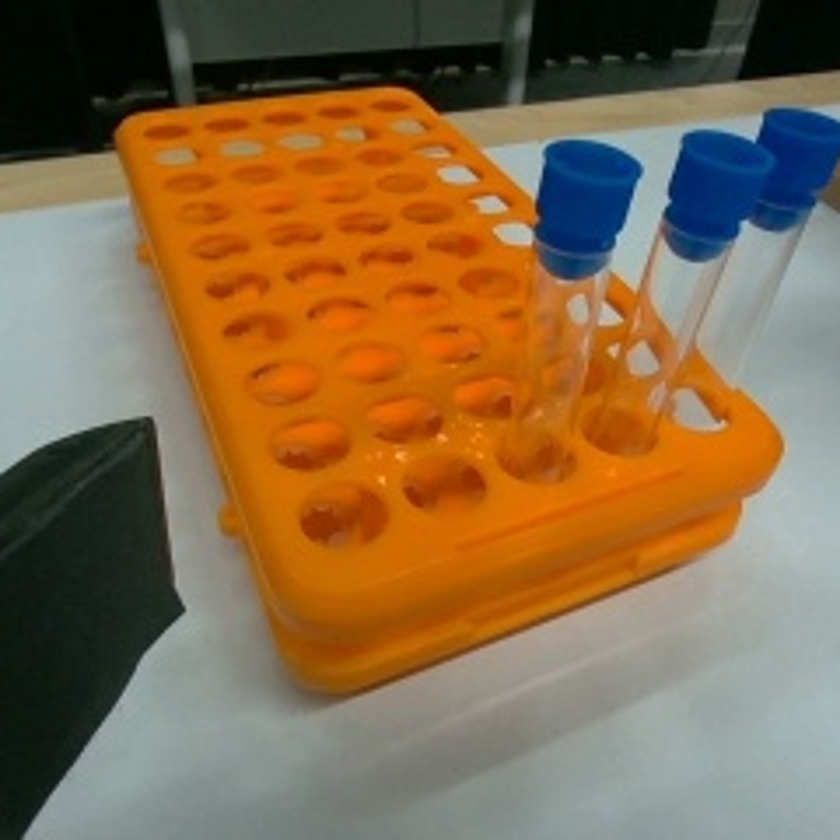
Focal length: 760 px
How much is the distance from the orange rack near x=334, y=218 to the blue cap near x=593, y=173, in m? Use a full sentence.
The 3D distance between the orange rack near x=334, y=218 and the blue cap near x=593, y=173 comes to 0.139 m.

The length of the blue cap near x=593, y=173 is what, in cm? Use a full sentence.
The physical length of the blue cap near x=593, y=173 comes to roughly 2.3 cm.

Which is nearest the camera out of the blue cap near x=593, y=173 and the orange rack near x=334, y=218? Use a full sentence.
Of the blue cap near x=593, y=173 and the orange rack near x=334, y=218, the lower depth value goes to the blue cap.

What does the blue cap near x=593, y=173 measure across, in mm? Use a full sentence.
The width of the blue cap near x=593, y=173 is 15 mm.

